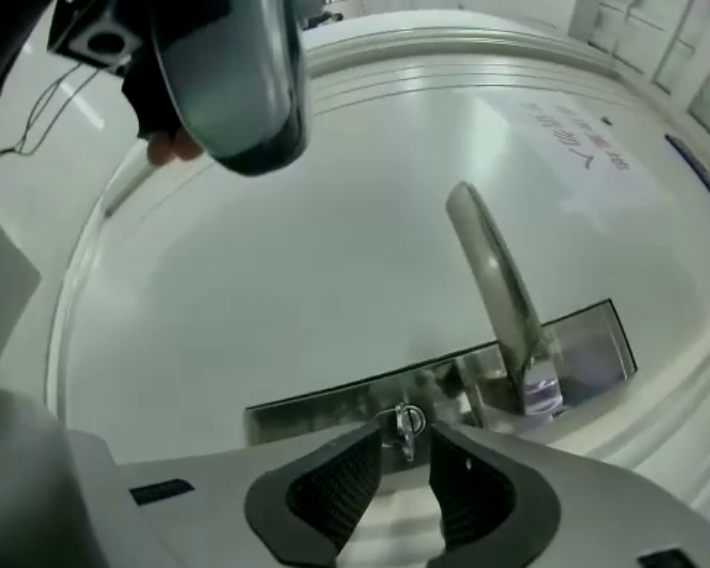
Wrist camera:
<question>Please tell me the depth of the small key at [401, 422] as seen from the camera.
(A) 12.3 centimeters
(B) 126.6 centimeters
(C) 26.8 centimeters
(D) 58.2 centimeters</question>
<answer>(A) 12.3 centimeters</answer>
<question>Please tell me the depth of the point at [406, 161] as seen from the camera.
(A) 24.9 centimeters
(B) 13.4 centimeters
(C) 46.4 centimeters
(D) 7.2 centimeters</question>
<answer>(A) 24.9 centimeters</answer>
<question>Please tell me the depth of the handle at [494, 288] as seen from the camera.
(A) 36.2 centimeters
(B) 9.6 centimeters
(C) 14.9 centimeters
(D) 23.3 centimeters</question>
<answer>(B) 9.6 centimeters</answer>
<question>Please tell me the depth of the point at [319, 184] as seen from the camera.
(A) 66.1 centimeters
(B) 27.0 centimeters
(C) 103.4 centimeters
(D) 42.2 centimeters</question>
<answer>(B) 27.0 centimeters</answer>
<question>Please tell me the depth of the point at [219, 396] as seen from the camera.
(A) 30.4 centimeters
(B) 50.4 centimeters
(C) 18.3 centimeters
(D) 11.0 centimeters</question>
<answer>(C) 18.3 centimeters</answer>
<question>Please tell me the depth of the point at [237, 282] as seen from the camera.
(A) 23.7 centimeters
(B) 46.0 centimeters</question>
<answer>(A) 23.7 centimeters</answer>
